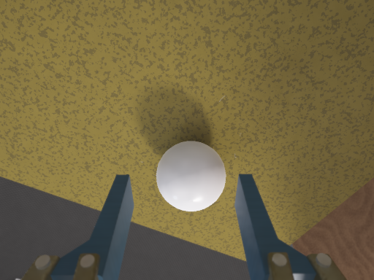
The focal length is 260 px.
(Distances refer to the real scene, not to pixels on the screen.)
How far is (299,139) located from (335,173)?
0.06m

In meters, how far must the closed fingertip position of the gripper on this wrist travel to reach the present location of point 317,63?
0.14

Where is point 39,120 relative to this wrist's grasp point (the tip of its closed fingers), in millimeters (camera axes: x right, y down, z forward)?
(-122, -44, 85)

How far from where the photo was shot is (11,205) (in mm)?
1232

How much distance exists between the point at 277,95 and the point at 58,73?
0.555ft

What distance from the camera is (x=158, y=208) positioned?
28.0 centimetres

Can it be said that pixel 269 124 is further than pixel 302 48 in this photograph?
Yes

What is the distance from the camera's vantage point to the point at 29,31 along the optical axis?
0.18 m

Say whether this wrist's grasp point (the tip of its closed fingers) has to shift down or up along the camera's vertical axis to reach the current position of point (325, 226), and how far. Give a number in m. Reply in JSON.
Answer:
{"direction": "down", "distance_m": 0.099}

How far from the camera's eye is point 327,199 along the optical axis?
271 millimetres

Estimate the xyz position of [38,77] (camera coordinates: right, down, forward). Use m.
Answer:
(-0.114, -0.048, 0.202)

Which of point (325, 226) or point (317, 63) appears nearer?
point (317, 63)

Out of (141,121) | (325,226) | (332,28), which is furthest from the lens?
(325,226)

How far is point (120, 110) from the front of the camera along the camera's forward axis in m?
0.22

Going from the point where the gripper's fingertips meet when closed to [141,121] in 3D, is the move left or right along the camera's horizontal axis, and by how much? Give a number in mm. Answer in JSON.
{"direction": "left", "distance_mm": 37}

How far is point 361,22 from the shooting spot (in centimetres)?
17.9

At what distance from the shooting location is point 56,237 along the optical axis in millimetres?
1359

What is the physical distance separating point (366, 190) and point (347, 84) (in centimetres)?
21.5

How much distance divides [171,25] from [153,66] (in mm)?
32

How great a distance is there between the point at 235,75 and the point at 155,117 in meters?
0.07

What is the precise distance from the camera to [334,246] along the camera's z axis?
0.36 metres

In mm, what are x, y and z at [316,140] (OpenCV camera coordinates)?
(113, 0, 231)

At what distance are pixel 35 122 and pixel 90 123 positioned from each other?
0.154ft

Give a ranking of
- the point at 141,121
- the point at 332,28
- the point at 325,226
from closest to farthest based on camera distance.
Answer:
1. the point at 332,28
2. the point at 141,121
3. the point at 325,226

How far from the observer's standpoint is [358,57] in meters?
0.19

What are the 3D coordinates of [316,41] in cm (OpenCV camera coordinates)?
(9.1, -6.9, 18.5)
